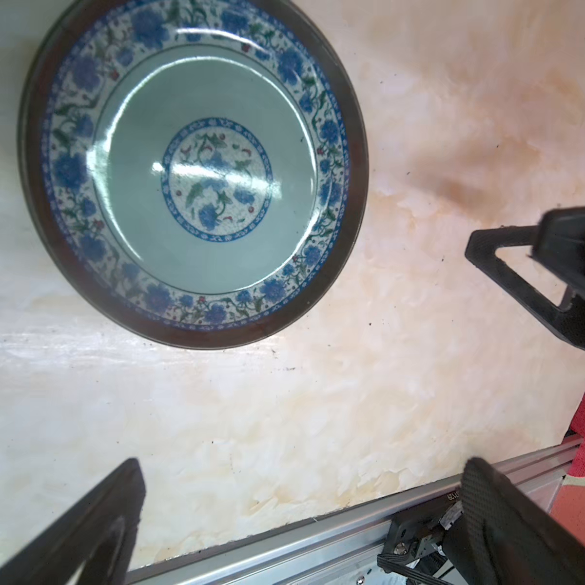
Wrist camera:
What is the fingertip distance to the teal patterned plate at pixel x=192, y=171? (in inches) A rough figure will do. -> 5
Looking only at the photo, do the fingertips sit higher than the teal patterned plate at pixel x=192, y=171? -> no
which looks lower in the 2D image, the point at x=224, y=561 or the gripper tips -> the point at x=224, y=561
